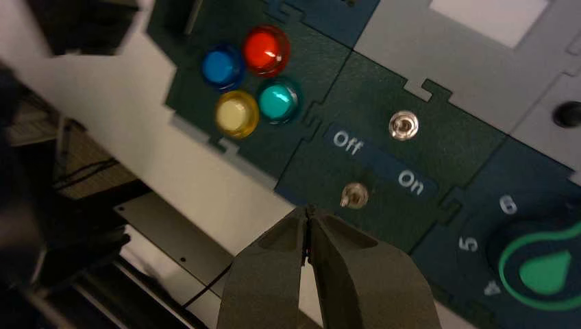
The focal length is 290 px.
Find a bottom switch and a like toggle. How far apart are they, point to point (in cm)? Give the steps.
Bottom switch: pixel (353, 197), depth ≈ 19.0 cm
Like toggle: pixel (403, 125), depth ≈ 17.0 cm
Difference across the image ≈ 5.1 cm
Depth difference = 19.0 - 17.0 = 2.0 cm
Total distance = √(difference across the image² + depth difference²) = √(5.1² + 2.0²) = 5.5 cm
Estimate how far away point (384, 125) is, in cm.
17.4
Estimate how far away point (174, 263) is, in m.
0.47
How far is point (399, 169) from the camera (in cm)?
17.7
